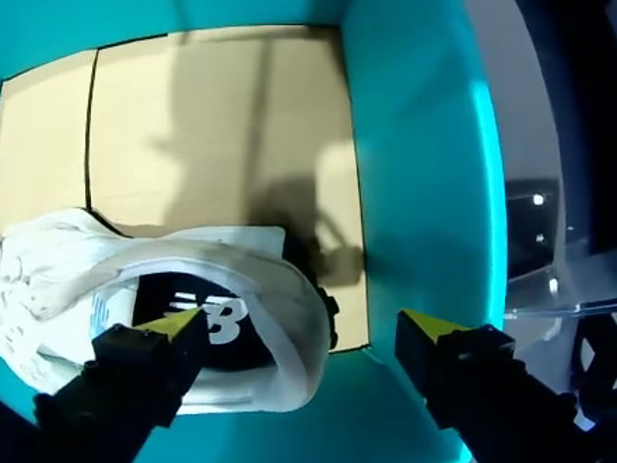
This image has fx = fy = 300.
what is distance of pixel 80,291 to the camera 3.9 inches
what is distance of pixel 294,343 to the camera 3.8 inches
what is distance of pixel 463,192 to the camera 3.9 inches
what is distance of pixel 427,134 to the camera 4.7 inches
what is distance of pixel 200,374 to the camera 5.6 inches
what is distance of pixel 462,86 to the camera 3.5 inches
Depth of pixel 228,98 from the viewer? 7.8 inches
